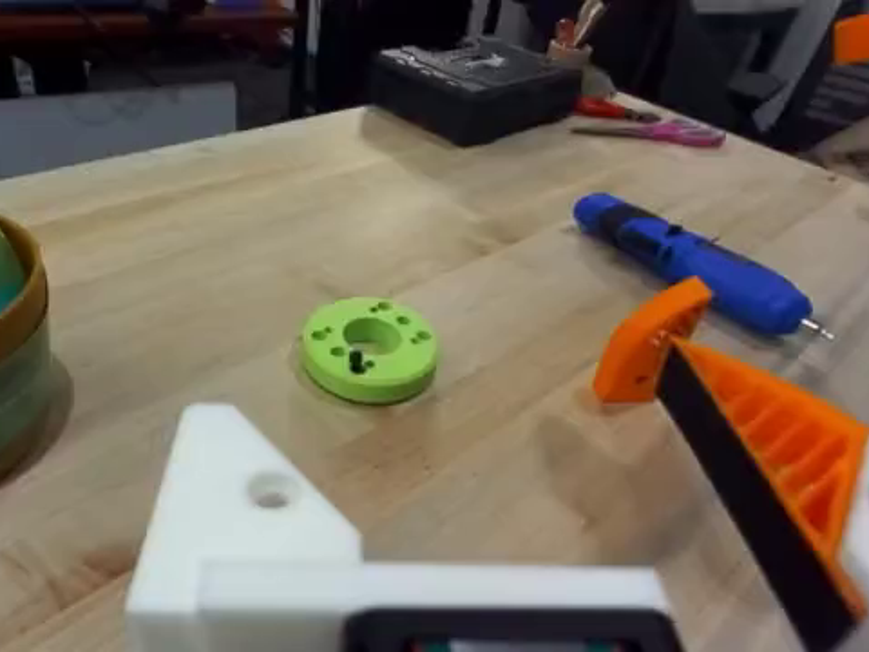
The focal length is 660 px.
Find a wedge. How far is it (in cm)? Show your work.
Position in the image: (639, 345)
Endpoints: (610, 403), (681, 283)
Size in pixels = √((681 - 610)² + (403 - 283)²) = 139 px
Actual size ≈ 8.8 cm
Depth = focal length × actual size / size in pixels = 660 × 8.8 / 139 = 41.8 cm
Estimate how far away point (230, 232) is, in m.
0.544
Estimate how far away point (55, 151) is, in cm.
146.8
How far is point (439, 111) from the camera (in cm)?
74.3
